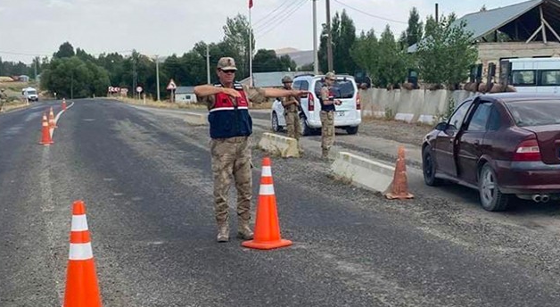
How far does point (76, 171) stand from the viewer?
14957 mm

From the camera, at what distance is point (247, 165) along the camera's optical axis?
816 cm

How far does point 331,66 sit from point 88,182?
109 feet

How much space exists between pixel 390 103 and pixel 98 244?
2264 cm

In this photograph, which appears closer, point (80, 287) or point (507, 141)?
point (80, 287)

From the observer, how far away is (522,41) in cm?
5089

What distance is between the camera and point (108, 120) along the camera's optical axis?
34.4 metres

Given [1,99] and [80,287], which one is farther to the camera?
[1,99]

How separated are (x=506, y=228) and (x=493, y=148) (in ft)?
4.29

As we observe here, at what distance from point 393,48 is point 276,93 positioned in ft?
142

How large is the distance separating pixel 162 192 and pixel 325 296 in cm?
635

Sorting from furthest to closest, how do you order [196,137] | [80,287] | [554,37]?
[554,37] → [196,137] → [80,287]

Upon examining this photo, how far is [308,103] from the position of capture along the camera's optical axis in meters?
22.1

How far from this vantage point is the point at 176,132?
84.3 ft

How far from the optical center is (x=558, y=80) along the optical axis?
88.6ft

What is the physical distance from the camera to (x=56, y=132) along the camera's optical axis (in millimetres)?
26524

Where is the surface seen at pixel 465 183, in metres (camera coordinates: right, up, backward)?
(2.49, -0.40, -10.57)

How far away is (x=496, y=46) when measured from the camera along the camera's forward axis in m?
47.8

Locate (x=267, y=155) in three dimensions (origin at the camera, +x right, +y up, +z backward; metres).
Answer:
(-0.26, -0.05, -17.23)

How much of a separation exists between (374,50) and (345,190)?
48.1 metres

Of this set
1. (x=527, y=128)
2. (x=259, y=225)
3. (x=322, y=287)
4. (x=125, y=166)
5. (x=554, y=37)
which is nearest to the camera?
(x=322, y=287)

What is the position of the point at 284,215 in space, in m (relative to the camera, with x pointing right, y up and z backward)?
(0.06, -0.76, -9.68)

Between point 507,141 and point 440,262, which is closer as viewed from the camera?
point 440,262
